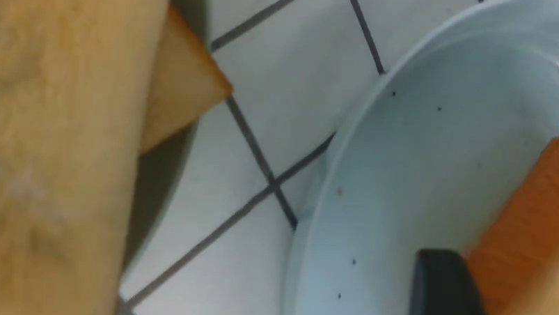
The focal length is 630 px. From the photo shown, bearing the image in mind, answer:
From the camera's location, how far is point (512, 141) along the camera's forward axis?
0.21 metres

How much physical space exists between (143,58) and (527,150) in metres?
0.16

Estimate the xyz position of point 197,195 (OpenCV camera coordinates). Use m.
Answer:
(-0.020, 0.009, 0.155)

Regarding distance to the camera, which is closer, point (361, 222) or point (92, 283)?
point (92, 283)

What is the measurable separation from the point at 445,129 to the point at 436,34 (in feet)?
0.13

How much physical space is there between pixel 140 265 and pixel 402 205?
0.08 meters

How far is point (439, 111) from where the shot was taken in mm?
193

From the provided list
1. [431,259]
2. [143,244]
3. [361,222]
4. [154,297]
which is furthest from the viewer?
[361,222]

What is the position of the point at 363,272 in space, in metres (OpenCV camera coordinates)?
(0.024, 0.033, 0.183)

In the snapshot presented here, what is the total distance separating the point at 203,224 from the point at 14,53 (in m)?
0.08

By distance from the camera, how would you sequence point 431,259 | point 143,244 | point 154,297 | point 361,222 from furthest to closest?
point 361,222
point 154,297
point 143,244
point 431,259

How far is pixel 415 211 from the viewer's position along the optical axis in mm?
191

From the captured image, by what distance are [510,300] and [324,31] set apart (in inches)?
3.30

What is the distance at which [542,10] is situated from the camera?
0.636 feet

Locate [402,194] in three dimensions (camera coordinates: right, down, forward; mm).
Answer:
(37, 11, 188)

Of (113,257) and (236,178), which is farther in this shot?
(236,178)

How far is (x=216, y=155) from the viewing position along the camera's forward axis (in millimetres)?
157

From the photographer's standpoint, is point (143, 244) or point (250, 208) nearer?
point (143, 244)

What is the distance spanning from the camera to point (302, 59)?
0.17m

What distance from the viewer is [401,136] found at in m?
0.19

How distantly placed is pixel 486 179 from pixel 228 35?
103 millimetres

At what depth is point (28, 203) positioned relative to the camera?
87mm

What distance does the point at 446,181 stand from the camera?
0.647 ft
